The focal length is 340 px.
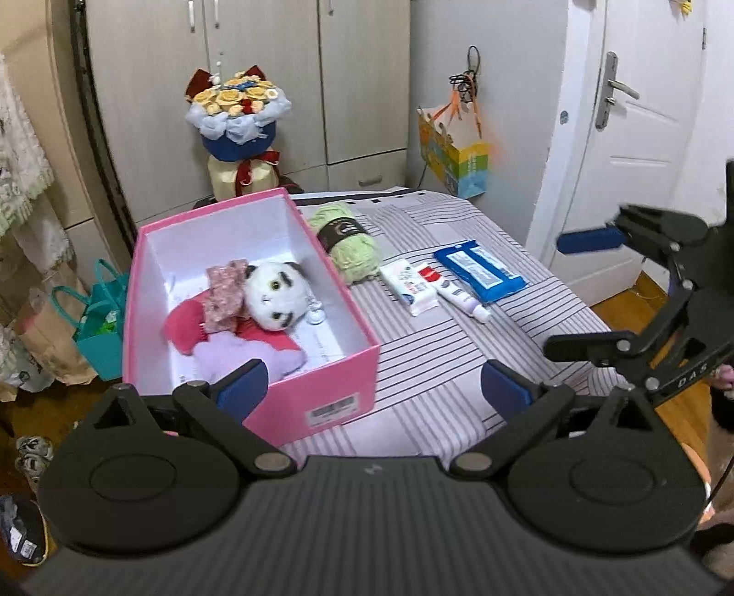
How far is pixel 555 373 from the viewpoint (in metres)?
0.349

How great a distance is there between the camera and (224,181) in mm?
830

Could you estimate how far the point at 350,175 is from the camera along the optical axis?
1.256m

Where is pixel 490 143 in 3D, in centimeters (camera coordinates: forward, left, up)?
(88.9, -34.6, 40.0)

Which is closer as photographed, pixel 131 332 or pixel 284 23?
pixel 131 332

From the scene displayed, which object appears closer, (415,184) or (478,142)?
(478,142)

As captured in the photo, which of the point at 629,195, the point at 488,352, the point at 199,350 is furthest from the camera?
the point at 629,195

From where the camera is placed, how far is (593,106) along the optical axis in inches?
25.78

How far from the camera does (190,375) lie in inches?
13.32

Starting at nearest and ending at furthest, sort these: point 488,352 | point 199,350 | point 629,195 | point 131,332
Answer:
point 131,332
point 199,350
point 488,352
point 629,195

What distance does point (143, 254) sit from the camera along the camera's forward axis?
355 millimetres

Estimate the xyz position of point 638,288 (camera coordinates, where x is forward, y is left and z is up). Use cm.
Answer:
(137.7, -139.4, -3.2)

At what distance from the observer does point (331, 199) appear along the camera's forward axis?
0.673 metres

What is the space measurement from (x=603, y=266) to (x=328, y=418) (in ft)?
4.296

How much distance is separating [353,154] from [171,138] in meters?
0.653

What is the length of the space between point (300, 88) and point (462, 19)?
1.842 feet

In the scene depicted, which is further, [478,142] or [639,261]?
[639,261]

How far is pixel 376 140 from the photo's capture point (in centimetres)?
121.8

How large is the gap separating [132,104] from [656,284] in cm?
224.8

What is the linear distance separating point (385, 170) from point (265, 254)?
954mm

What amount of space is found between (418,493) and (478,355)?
350 mm

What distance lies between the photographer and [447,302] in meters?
0.443

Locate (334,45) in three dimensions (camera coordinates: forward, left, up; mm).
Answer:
(910, 117, 766)
